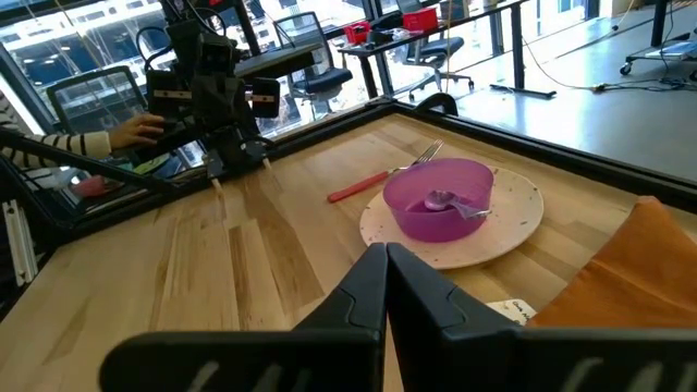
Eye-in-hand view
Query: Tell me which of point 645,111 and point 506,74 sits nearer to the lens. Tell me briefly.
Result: Point 645,111 is closest.
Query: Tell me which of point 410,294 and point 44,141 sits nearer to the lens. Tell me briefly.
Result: Point 410,294 is closest.
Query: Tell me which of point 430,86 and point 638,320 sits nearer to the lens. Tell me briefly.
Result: Point 638,320 is closest.
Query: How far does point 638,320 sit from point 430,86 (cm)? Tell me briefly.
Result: About 396 cm apart.
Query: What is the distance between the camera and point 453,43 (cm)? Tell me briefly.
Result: That's 356 cm.
